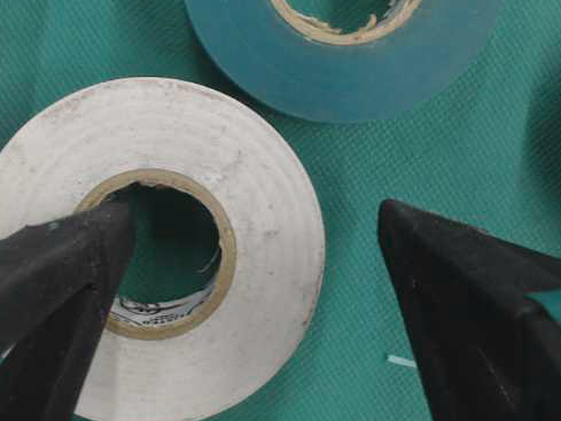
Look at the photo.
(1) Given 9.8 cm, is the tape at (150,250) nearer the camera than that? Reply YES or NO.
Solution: NO
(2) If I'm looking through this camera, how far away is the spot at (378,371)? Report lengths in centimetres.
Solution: about 18.7 cm
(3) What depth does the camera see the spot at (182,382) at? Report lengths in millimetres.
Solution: about 160 mm
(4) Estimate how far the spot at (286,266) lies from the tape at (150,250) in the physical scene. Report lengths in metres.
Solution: about 0.036 m
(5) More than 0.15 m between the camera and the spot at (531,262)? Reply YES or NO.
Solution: NO
